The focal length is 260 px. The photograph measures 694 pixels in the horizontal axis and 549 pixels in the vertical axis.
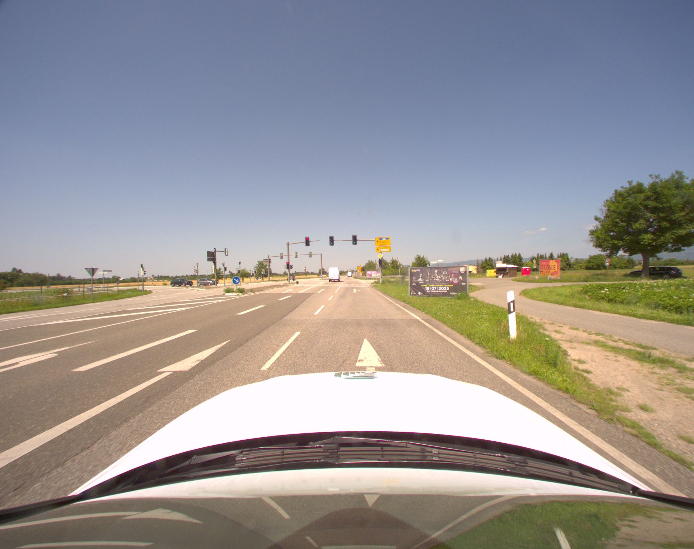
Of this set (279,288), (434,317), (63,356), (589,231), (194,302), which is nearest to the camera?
(63,356)

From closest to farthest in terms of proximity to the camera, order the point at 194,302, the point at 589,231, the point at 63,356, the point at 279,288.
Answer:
the point at 63,356 < the point at 194,302 < the point at 279,288 < the point at 589,231

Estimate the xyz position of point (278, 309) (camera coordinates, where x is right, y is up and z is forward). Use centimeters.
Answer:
(-329, -162, 1158)

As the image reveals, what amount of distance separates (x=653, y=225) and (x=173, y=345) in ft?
157

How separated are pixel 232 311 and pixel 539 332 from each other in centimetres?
1060

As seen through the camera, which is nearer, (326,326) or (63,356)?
(63,356)

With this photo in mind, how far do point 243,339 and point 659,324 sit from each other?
448 inches

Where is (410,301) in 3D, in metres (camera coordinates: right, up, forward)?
(2.96, -1.42, 13.21)

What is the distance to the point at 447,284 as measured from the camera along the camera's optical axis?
1524 centimetres

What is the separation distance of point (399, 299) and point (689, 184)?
1500 inches

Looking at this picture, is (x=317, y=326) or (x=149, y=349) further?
(x=317, y=326)

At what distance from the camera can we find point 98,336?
6.75 meters

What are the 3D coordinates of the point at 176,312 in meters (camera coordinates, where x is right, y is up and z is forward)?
(-7.49, -1.65, 11.09)

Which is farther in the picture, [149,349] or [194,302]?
[194,302]

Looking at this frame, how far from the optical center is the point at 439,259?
1410 inches

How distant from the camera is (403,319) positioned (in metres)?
8.75

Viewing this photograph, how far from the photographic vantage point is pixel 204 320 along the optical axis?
898 cm

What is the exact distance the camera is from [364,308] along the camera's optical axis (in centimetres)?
1151

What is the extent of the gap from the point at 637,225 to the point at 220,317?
3979cm

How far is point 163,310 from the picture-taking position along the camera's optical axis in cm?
1192

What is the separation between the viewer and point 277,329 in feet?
24.1

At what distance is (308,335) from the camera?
6637 mm

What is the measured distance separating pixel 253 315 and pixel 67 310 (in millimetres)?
11749
